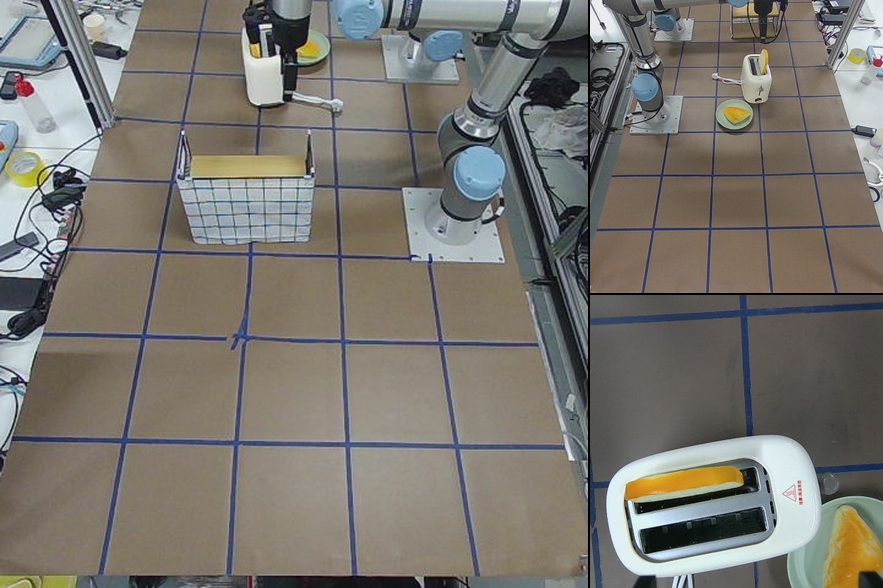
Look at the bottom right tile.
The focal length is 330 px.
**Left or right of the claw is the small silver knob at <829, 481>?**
right

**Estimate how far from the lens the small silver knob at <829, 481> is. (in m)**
0.362

